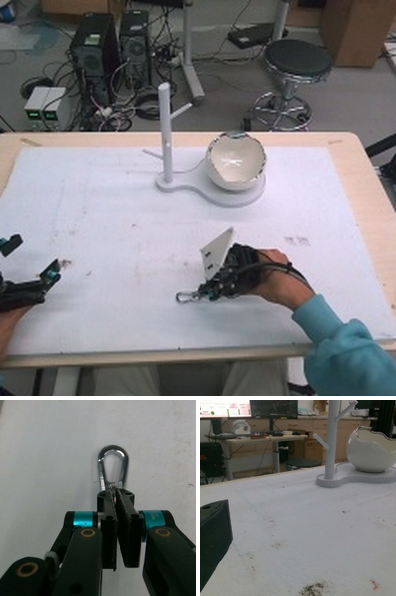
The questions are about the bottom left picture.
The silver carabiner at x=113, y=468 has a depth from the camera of 14 centimeters.
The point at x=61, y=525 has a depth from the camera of 12 centimeters.
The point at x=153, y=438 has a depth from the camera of 14 centimeters.
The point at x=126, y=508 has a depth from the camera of 9 centimeters.
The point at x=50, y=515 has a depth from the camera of 12 centimeters.
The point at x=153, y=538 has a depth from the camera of 7 centimeters.
